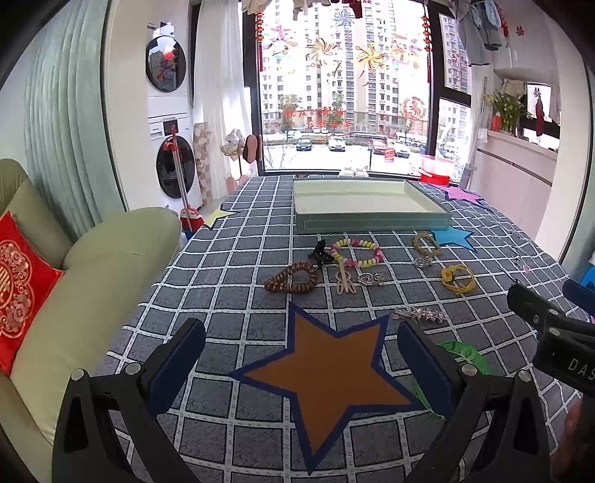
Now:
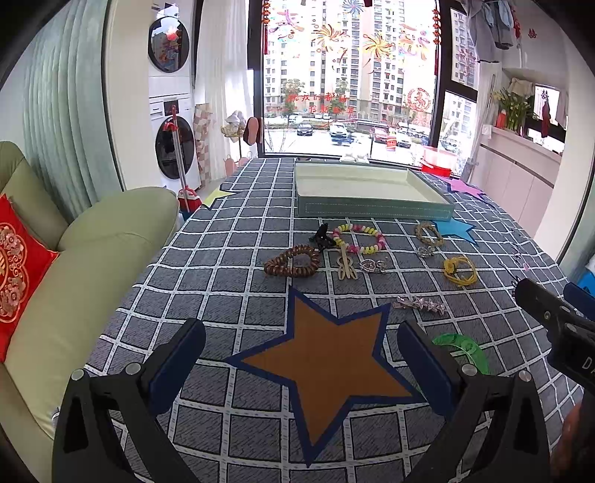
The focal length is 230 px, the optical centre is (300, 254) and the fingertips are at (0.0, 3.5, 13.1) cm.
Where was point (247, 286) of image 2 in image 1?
[248, 303]
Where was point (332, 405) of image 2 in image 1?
[332, 415]
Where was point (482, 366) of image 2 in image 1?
[483, 369]
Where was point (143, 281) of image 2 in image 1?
[148, 300]
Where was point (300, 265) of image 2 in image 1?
[299, 281]
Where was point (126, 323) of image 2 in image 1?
[132, 340]
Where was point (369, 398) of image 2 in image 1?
[368, 407]
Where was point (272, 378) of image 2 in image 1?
[273, 390]
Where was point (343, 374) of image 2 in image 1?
[342, 385]
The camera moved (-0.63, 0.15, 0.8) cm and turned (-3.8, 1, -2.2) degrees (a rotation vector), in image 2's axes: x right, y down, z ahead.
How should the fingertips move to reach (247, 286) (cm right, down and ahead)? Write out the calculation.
Match in image 1: (248, 303)
Lens distortion: small
Corrected for the turn = (248, 303) rotated by (3.8, -1, 2.2) degrees = (243, 285)
Disparity in x = 243 - 247 = -4 px, too small to triangulate
Depth by eye ≈ 23.4 cm
Right of the camera ≈ -5.5 cm
Down from the camera ≈ 3.4 cm
Offset = (right, down, depth) - fingertips = (-5.5, 3.4, 23.4) - (0.0, 3.5, 13.1) = (-5.5, -0.1, 10.3) cm
Between the fingers? no
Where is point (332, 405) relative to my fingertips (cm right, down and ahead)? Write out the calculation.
Match in image 1: (332, 415)
Lens distortion: large, but it has little effect on this depth
Corrected for the turn = (332, 415) rotated by (3.8, -1, 2.2) degrees = (321, 394)
Disparity in x = 321 - 332 = -11 px
Pixels from centre = 321 - 300 = 21 px
Depth = (focal length * move right - pixels from centre * move ahead) / disparity = (230 * (-0.63) - 21 * 0.8) / (-11) = (-144.9 - 16.8) / (-11) = -161.7 / (-11) = 14.7 cm
Right of the camera ≈ 2.5 cm
Down from the camera ≈ 11.6 cm
Offset = (right, down, depth) - fingertips = (2.5, 11.6, 14.7) - (0.0, 3.5, 13.1) = (2.5, 8.1, 1.6) cm
Between the fingers? no
